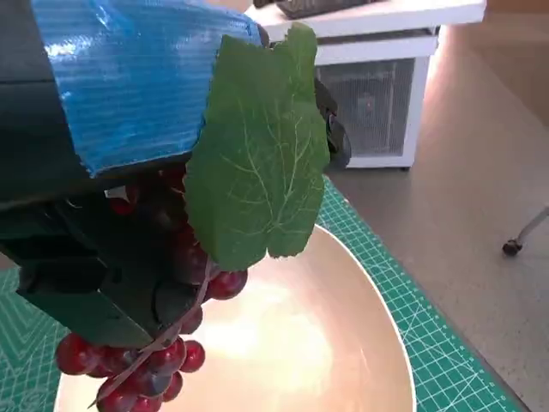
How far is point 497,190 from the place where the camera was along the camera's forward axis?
5.199 ft

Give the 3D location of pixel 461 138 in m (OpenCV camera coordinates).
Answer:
(1.095, -0.405, 1.948)

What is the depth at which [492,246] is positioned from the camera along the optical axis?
1.341 meters

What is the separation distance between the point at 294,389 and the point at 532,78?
3.041 meters

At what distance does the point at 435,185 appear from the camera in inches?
65.59

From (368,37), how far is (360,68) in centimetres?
34.7

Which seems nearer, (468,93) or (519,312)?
(519,312)

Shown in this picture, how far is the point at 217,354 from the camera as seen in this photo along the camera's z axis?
28.3 centimetres

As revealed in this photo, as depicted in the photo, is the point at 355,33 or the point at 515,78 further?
the point at 515,78

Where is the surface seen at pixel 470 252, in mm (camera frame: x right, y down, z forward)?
(788, 179, 1334)

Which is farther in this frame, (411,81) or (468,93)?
(468,93)

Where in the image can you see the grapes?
[163, 344]

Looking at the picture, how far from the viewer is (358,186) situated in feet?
5.708

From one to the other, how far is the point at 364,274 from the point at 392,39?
1093 mm

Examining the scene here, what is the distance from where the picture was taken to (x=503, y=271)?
4.102 feet

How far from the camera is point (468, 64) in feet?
8.989

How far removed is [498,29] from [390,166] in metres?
2.667

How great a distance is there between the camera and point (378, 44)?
1123 mm
